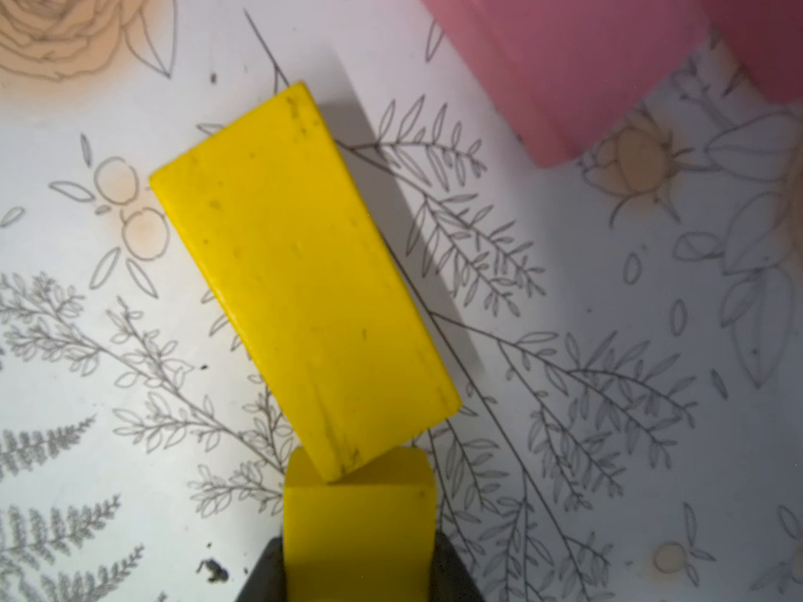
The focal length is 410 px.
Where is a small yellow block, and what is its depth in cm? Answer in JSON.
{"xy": [357, 545], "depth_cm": 7.8}
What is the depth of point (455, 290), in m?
0.089
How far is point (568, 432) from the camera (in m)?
0.096
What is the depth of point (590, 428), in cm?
9.6
